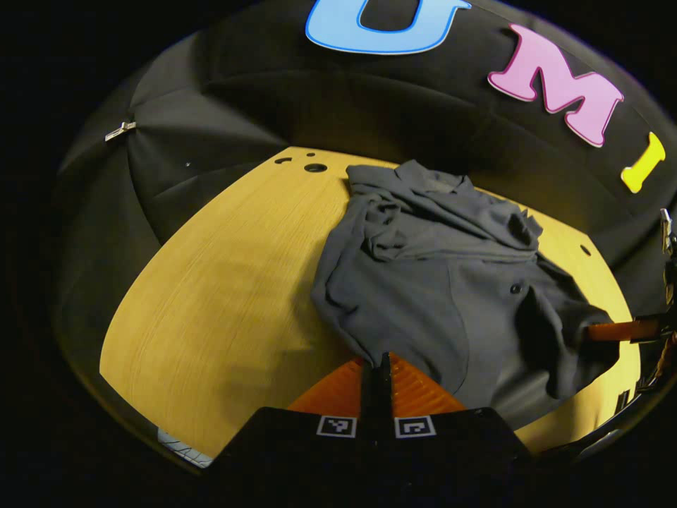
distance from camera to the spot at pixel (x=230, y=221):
34.1 centimeters
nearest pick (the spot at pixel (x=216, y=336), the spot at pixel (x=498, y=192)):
The spot at pixel (x=216, y=336)
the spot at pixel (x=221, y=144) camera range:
53.2 centimeters
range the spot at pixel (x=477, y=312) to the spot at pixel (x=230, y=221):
39.2 centimeters
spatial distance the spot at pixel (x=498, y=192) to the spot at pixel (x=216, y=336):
71.7 centimeters
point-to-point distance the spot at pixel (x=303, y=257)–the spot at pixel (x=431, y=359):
20.3 centimeters
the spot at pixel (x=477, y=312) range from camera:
22.7 centimeters
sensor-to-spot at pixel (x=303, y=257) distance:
29.0 centimeters
